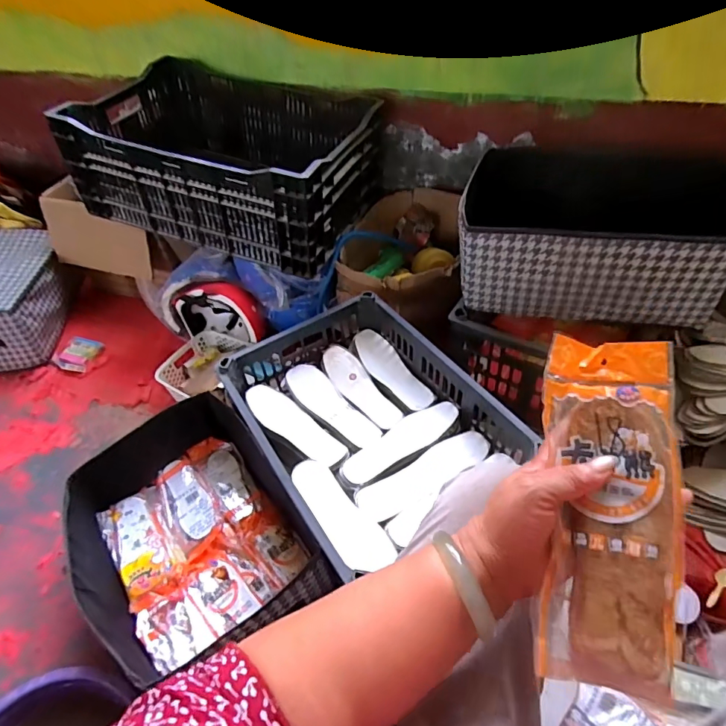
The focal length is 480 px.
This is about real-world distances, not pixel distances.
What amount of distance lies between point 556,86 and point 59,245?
130.5 cm

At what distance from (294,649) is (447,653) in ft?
0.322

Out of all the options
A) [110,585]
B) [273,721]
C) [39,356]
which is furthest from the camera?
[39,356]

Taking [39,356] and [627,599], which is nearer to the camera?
[627,599]

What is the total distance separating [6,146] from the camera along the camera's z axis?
1.729 m

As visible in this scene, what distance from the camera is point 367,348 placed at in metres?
0.988

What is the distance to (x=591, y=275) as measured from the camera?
79.5cm

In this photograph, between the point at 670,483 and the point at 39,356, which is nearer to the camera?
the point at 670,483

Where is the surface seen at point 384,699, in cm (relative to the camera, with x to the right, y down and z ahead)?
(1.3, 20.6, 29.5)

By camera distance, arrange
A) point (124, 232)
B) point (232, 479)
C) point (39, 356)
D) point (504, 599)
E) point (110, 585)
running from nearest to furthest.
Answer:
1. point (504, 599)
2. point (110, 585)
3. point (232, 479)
4. point (124, 232)
5. point (39, 356)

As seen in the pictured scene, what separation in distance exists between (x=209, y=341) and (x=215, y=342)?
0.045 feet

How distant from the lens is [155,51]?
1.309m

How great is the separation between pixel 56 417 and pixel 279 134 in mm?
905

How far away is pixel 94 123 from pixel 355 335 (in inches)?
28.99

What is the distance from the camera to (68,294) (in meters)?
1.423

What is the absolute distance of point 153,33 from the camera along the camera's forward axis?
4.218 feet

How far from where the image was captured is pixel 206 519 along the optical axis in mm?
914

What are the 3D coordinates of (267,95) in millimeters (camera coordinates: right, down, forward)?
(-243, -677, 1219)

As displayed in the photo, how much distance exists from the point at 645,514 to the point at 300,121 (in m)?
1.196

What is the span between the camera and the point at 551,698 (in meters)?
0.709

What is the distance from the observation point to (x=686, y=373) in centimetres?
88.0

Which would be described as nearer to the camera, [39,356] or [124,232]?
[124,232]

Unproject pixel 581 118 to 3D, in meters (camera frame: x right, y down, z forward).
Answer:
(0.465, -0.518, 1.021)
